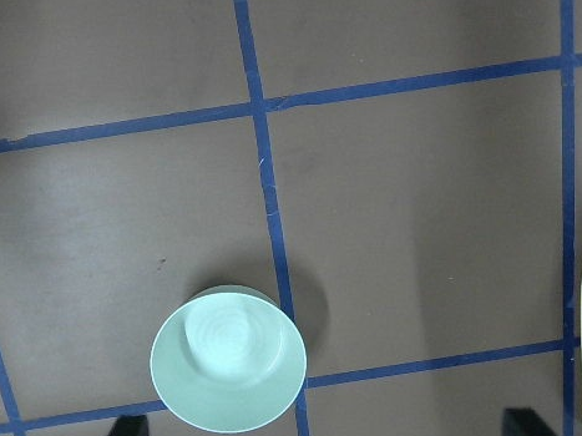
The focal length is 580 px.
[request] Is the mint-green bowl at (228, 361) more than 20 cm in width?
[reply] No
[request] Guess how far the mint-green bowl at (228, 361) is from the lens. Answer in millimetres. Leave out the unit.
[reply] 494
